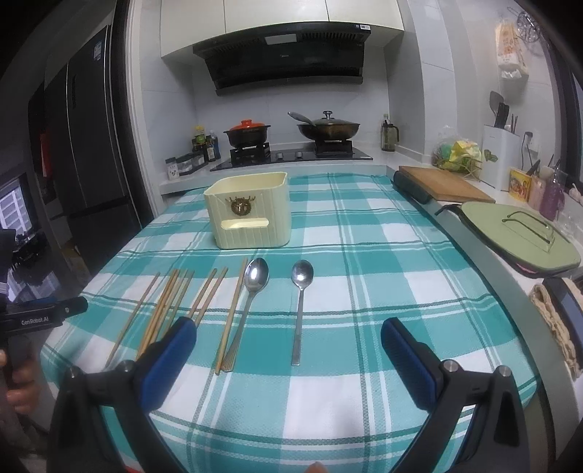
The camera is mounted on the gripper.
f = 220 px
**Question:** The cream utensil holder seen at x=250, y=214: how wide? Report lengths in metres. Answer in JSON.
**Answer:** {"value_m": 0.159}

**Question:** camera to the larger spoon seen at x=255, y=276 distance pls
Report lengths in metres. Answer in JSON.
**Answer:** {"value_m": 0.349}

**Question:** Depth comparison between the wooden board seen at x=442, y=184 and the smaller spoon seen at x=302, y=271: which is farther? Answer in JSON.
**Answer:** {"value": "wooden board"}

